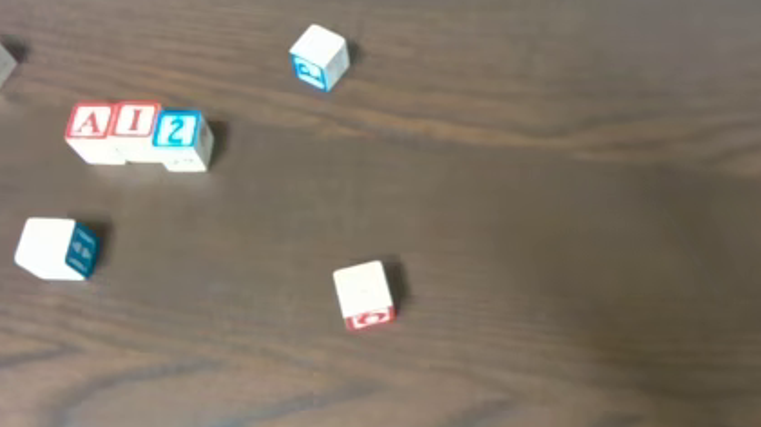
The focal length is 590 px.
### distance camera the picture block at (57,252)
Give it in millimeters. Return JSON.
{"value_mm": 362}

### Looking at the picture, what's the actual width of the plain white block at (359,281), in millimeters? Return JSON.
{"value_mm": 30}

